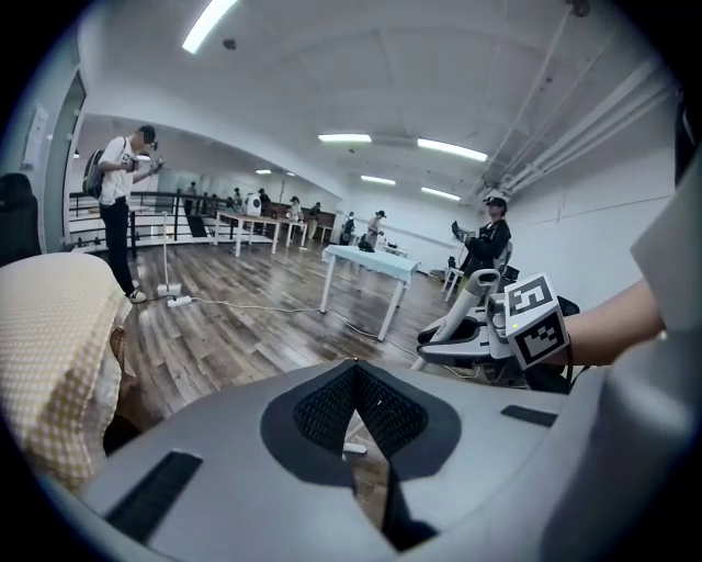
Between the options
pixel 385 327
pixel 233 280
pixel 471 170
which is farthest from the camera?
pixel 471 170

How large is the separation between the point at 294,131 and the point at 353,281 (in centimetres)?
434.4

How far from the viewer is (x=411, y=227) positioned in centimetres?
617.7

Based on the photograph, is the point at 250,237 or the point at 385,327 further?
the point at 250,237

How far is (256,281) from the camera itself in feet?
6.715

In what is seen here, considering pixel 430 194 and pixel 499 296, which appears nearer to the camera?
pixel 499 296

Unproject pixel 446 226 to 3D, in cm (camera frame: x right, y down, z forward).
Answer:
(350.5, -195.9, 564.1)

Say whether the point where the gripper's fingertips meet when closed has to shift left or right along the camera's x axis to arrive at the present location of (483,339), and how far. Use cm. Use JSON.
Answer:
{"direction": "right", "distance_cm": 16.0}

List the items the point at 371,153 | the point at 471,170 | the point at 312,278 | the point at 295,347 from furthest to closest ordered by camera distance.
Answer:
the point at 371,153
the point at 471,170
the point at 312,278
the point at 295,347

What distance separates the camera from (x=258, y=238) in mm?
4147

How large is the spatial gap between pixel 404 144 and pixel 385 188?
8.804ft

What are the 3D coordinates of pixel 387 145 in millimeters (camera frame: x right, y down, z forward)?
(911, -3601, 3736)

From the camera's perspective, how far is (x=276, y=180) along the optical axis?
206.30 inches

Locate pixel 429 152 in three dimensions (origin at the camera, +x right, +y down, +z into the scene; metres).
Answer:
(1.927, -3.238, 3.422)

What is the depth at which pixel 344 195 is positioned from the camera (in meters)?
7.018

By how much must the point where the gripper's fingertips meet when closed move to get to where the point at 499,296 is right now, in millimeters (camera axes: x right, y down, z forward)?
(195, -28, 78)

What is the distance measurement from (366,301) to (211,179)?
5508 millimetres

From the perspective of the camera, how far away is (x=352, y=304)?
2239 mm

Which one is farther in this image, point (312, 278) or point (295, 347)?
point (312, 278)

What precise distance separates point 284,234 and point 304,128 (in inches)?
135.77

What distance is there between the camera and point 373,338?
1.615 metres

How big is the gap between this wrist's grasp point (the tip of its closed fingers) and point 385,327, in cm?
152.2

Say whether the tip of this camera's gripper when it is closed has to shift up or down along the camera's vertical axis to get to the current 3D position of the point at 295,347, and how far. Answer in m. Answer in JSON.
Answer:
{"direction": "down", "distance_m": 0.493}

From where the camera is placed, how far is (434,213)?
5.705m

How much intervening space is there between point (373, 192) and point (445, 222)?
3.111 metres

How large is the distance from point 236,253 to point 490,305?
11.257 ft

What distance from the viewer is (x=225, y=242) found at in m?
3.167
